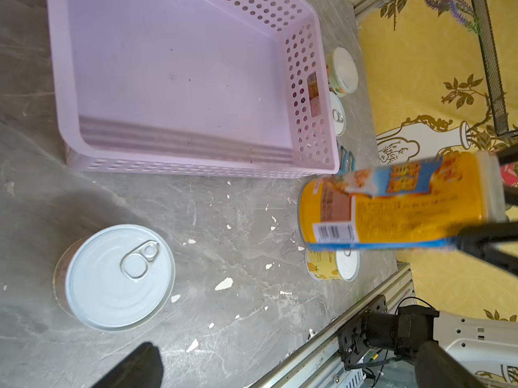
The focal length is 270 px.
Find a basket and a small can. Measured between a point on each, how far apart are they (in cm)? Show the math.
Basket: at (190, 60), depth: about 34.5 cm
Small can: at (114, 272), depth: about 20.4 cm
Gap across the image: about 22.1 cm
Depth gap = 34.5 - 20.4 = 14.1 cm
Straight-line distance = sqrt(gap across the image^2 + depth gap^2) = sqrt(22.1^2 + 14.1^2) = 26.2 cm
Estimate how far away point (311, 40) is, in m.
0.436
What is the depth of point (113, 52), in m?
0.279
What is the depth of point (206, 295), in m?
0.319
